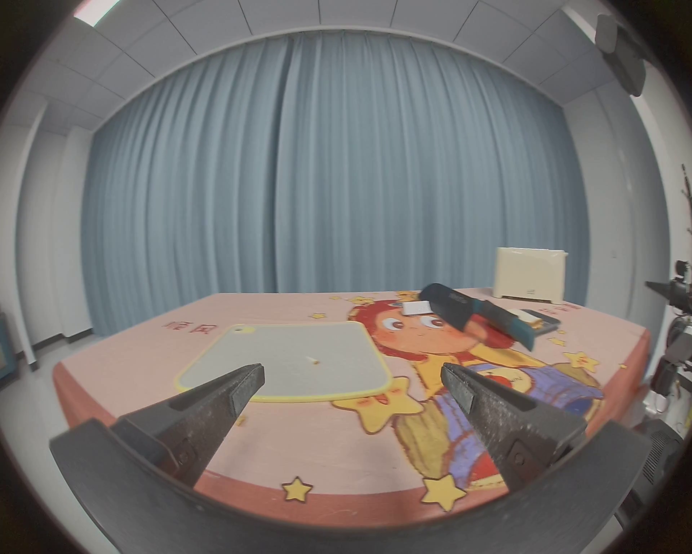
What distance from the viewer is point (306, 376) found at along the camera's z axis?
0.668ft

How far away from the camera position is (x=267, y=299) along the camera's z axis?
0.55 meters

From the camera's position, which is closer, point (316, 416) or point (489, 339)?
point (316, 416)

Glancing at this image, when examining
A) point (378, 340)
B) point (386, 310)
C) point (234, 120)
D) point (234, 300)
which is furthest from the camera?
point (234, 120)

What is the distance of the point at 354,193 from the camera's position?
106.8 centimetres

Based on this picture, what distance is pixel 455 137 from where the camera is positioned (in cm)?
101.8

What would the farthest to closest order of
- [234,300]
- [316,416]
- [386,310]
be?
[234,300] > [386,310] > [316,416]

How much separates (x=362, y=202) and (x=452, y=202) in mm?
615

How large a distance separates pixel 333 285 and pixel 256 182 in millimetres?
810

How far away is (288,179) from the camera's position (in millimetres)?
1037

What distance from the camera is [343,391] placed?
17.8 cm

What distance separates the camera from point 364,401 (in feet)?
0.54

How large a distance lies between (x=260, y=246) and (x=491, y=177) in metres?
1.67

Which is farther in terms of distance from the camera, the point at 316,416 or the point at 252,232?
the point at 252,232

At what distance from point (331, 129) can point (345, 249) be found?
785 millimetres

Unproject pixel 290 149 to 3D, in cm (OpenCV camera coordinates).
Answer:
(-34.5, -79.1, 100.6)

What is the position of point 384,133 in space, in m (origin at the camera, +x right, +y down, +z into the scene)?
(0.245, -0.918, 1.014)

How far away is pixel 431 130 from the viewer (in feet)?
3.31

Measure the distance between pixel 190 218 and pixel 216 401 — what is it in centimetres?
150.3

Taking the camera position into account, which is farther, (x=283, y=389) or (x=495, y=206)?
(x=495, y=206)

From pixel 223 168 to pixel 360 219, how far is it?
0.98 metres

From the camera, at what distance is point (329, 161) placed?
1039 millimetres

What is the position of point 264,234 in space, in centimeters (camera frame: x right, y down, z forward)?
(-49.2, -25.7, 107.4)
